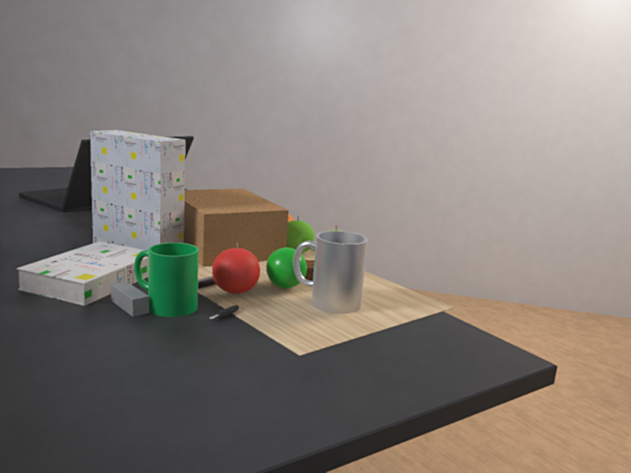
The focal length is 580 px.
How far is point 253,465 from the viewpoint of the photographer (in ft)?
1.684

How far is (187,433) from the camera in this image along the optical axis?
552 millimetres

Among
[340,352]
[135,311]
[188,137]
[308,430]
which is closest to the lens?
[308,430]

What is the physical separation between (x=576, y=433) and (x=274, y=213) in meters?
1.856

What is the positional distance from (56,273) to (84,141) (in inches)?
18.99

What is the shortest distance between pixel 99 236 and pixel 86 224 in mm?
191

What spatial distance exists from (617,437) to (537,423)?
0.999 ft

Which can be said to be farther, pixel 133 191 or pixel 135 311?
pixel 133 191

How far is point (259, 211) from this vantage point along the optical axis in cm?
105.8

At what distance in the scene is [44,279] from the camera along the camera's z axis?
0.847 m

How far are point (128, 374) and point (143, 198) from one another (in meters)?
0.436

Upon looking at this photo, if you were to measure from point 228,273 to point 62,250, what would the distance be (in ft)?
1.258

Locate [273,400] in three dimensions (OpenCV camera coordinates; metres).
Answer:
(-0.045, 0.175, 0.621)

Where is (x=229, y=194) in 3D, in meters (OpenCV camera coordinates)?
(-0.177, -0.086, 1.189)

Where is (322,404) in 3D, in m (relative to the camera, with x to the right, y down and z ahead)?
(0.007, 0.179, 0.619)

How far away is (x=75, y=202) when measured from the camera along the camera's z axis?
134.4 cm

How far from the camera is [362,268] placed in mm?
867

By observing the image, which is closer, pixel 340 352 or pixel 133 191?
pixel 340 352

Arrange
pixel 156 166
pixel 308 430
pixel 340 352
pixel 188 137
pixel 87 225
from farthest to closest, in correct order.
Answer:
pixel 188 137
pixel 87 225
pixel 156 166
pixel 340 352
pixel 308 430

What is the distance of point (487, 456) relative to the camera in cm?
212.2

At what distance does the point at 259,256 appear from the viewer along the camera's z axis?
42.61 inches

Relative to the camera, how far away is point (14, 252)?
1.034 m

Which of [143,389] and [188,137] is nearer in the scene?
[143,389]
